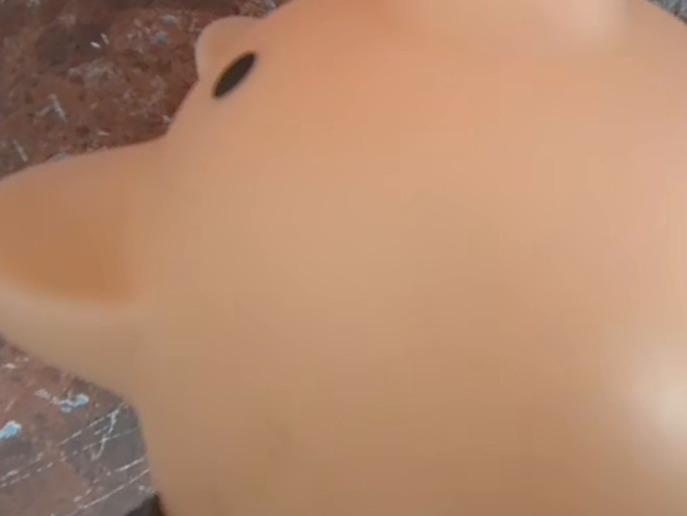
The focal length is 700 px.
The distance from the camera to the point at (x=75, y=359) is 9.1 cm.
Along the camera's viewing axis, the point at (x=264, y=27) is 8.9 cm out.
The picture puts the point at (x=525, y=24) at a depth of 7.3 cm.
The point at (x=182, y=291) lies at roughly 8.2 cm from the camera.
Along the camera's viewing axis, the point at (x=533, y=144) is 7.1 cm out.
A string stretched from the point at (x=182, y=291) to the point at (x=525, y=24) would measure 4.7 cm.
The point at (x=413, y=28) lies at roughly 7.6 cm from the camera.
